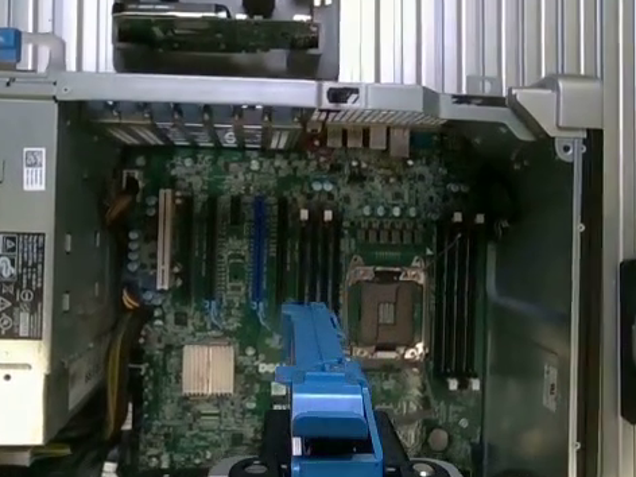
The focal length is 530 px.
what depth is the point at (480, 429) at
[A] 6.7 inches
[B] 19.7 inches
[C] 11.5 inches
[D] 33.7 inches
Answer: [B] 19.7 inches
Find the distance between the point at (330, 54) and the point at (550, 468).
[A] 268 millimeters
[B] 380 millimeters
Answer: [B] 380 millimeters
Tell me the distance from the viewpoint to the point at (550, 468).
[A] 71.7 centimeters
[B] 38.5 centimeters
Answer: [B] 38.5 centimeters
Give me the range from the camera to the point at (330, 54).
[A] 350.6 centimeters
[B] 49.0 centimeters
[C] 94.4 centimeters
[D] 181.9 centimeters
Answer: [B] 49.0 centimeters
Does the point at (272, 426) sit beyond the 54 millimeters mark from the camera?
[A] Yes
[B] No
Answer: [A] Yes
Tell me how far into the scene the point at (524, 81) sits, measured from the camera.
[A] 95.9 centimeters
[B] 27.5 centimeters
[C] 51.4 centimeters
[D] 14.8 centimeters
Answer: [C] 51.4 centimeters
